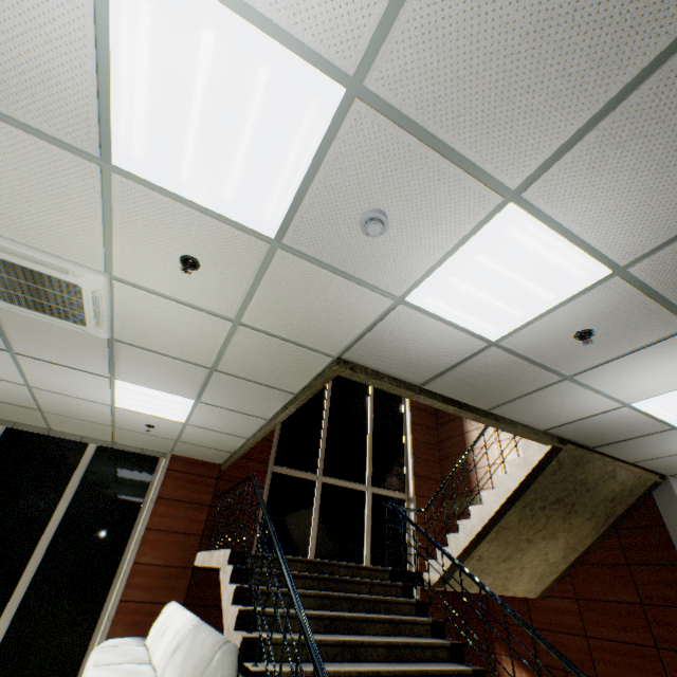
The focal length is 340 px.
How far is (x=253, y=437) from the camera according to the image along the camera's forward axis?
5.30m

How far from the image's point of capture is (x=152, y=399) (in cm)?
450

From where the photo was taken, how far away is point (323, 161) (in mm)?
1772

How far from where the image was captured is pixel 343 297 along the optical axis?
2.60m

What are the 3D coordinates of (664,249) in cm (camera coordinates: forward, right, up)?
(203, 196, 54)

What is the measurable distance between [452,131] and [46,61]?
73.2 inches

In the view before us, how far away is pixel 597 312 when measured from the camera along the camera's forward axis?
2.52 meters

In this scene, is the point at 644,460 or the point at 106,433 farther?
the point at 106,433

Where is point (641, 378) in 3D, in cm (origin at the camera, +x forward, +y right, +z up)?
(319, 285, -37)

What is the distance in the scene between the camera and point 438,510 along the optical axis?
900cm

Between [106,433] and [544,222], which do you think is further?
[106,433]

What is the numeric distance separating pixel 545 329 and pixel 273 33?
8.61ft

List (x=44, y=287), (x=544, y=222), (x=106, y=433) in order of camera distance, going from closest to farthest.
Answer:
(x=544, y=222), (x=44, y=287), (x=106, y=433)

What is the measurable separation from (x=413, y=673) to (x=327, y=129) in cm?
468

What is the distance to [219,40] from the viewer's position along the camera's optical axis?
1.40 meters

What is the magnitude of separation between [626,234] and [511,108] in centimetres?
110

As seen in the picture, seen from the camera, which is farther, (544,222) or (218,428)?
(218,428)

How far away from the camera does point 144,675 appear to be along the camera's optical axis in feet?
10.8

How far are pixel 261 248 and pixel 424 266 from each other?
1102 mm

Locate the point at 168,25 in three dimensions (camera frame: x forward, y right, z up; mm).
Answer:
(1371, -688, 1266)

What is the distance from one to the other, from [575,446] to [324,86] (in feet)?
17.1

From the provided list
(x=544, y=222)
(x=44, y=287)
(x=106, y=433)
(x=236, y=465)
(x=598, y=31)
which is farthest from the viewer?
(x=236, y=465)

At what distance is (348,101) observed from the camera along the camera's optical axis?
155 cm
